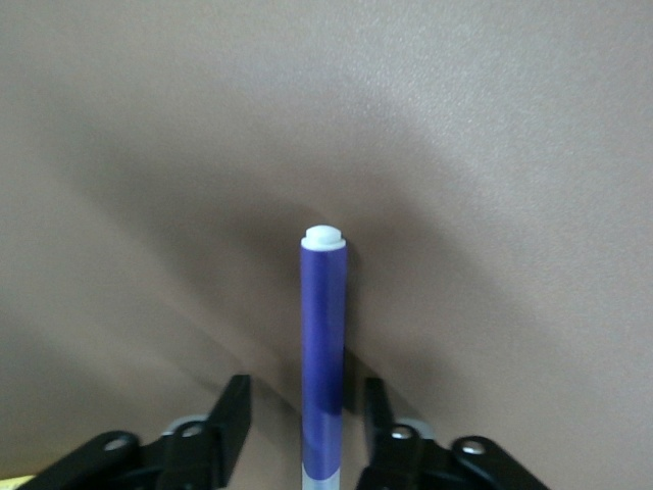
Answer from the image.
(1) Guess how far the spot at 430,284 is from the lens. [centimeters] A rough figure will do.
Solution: around 14 centimeters
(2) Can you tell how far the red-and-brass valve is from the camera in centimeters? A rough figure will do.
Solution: I don't see any red-and-brass valve in this image.
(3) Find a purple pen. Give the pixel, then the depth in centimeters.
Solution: 323,348, 14 centimeters
